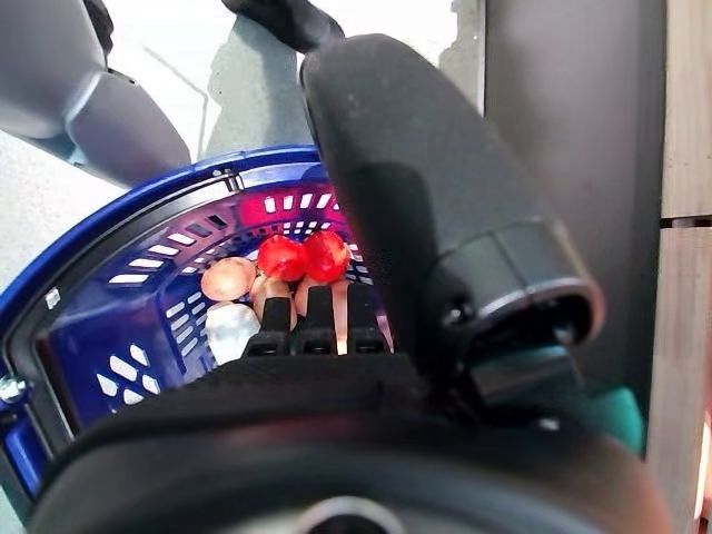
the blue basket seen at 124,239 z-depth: 18 cm
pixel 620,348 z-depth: 25 cm
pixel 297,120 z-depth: 56 cm
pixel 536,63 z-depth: 39 cm
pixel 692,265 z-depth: 20 cm
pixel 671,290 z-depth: 21 cm
